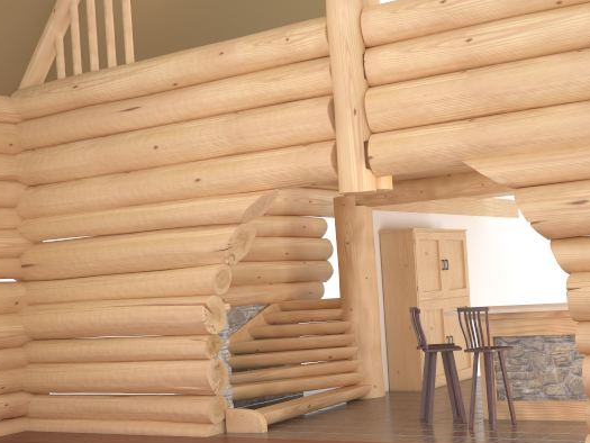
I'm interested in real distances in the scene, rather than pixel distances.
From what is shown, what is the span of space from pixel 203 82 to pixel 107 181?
5.86 ft

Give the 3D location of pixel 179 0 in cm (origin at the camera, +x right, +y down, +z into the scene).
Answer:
(-165, -315, 1460)

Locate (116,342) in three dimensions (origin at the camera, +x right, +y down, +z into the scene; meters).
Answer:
(-2.20, 1.49, 12.32)

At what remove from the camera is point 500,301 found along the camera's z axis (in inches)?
729

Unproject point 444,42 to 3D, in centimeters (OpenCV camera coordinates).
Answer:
(147, -176, 987)

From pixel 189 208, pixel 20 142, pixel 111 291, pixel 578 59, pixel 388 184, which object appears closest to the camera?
pixel 578 59

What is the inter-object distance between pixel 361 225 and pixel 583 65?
226 inches

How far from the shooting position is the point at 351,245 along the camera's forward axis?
14.2 meters

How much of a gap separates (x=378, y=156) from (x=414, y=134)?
0.45 meters

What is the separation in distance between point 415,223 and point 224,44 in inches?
221

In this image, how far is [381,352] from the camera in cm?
1475

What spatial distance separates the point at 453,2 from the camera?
385 inches

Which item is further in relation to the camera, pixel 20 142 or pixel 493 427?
pixel 20 142

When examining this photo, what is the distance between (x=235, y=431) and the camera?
37.9 ft

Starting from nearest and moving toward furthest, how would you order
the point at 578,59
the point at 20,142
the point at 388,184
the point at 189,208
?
the point at 578,59, the point at 388,184, the point at 189,208, the point at 20,142

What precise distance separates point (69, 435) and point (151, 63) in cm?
465

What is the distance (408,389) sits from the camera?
14.6 metres

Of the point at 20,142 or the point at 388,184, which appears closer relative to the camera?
the point at 388,184

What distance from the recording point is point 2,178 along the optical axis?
1319 cm

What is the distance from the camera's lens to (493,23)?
9.63m

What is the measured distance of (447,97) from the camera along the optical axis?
9.77 m

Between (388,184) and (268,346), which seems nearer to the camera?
(388,184)

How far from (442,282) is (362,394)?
2.43 metres
